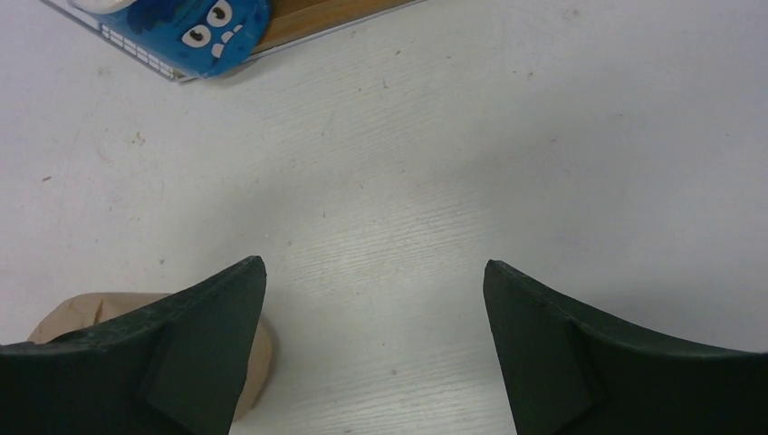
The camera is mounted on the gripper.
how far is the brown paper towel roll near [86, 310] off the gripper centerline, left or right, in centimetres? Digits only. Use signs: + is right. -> -16.9
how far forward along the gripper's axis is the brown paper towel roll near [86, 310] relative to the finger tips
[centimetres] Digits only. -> 2.3
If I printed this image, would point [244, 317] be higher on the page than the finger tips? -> no
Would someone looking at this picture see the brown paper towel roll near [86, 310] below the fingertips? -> yes
